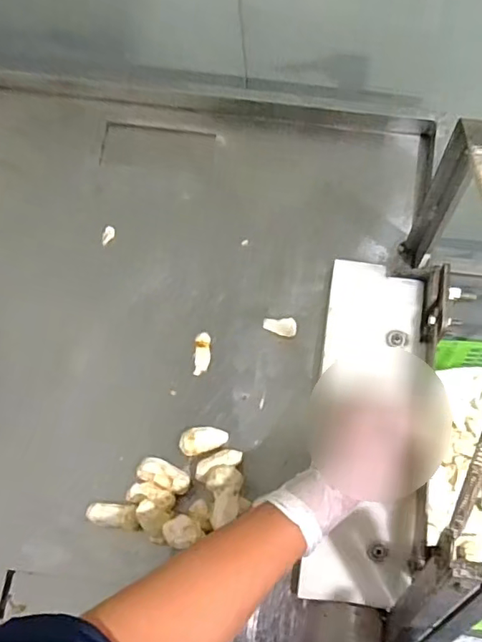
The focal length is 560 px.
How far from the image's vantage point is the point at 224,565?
1.119 ft

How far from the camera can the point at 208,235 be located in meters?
0.585

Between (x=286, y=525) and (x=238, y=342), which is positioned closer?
(x=286, y=525)

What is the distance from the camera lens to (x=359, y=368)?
510 millimetres

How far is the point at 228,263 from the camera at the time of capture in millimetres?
576

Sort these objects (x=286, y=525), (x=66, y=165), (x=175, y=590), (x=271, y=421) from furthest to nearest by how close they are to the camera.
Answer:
(x=66, y=165) > (x=271, y=421) > (x=286, y=525) > (x=175, y=590)

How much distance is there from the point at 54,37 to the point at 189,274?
35.8cm

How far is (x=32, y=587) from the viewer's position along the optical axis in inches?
19.12

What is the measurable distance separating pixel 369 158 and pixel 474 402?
34.9cm

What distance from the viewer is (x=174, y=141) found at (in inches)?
24.70

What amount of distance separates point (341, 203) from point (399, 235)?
0.225 ft

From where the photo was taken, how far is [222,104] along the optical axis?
2.108ft

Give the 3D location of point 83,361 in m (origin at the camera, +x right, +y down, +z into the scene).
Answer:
(-0.152, 0.042, 0.556)

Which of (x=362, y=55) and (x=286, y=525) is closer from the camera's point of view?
(x=286, y=525)

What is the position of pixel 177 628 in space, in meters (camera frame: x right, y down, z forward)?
(-0.038, 0.182, 0.310)

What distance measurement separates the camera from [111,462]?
20.40 inches

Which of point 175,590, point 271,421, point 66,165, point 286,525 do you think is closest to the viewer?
point 175,590

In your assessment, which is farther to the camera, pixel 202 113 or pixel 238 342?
pixel 202 113

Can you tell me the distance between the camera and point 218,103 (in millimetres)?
643

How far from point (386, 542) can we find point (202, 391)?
220 millimetres

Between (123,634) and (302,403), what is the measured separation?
0.274 metres

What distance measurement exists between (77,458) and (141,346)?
12.2 cm

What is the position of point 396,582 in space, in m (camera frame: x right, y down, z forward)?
(0.132, 0.223, 0.438)
